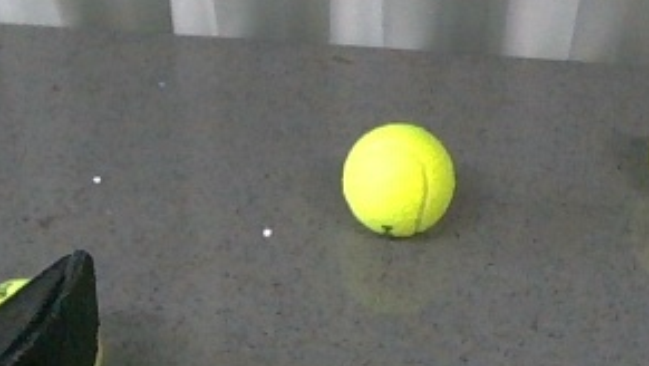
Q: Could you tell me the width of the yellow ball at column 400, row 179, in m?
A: 0.065 m.
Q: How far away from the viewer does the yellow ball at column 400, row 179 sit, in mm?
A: 515 mm.
